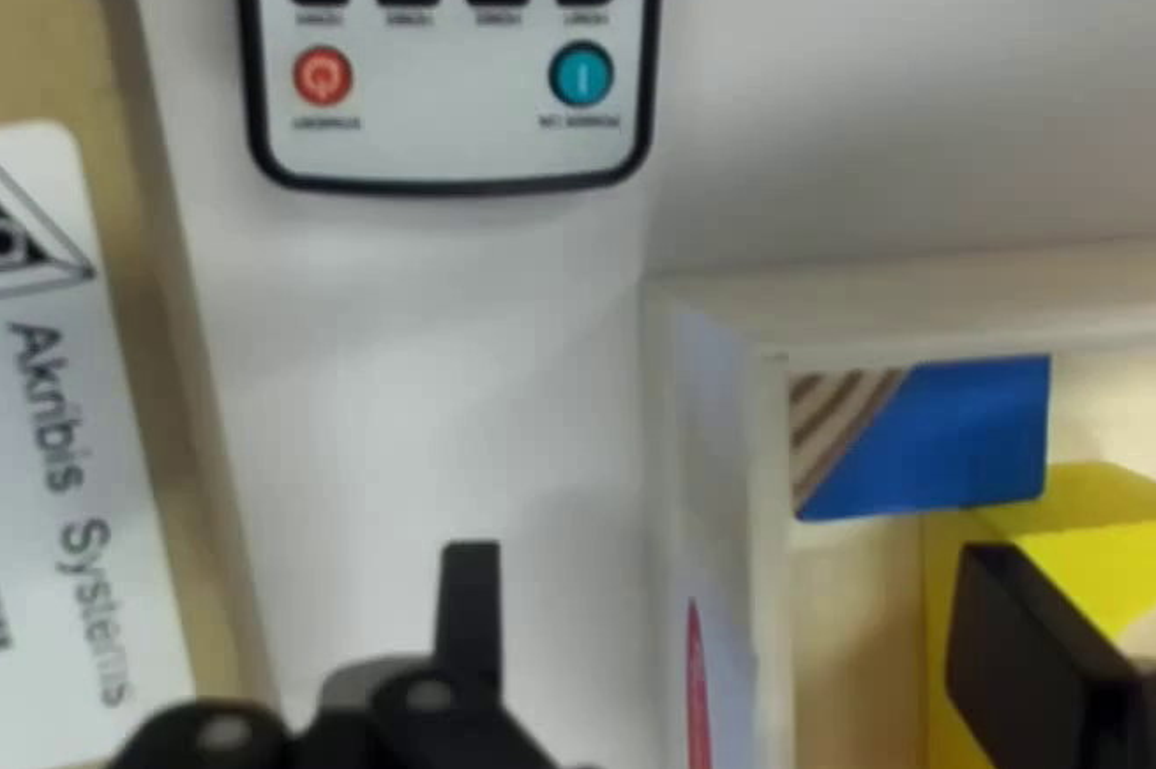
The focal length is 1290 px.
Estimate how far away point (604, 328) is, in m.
0.197
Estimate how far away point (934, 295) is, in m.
0.172
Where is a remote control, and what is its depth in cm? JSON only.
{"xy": [452, 134], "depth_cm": 17.1}
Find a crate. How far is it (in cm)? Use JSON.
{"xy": [1114, 290], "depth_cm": 16.8}
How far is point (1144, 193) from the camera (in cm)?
19.4
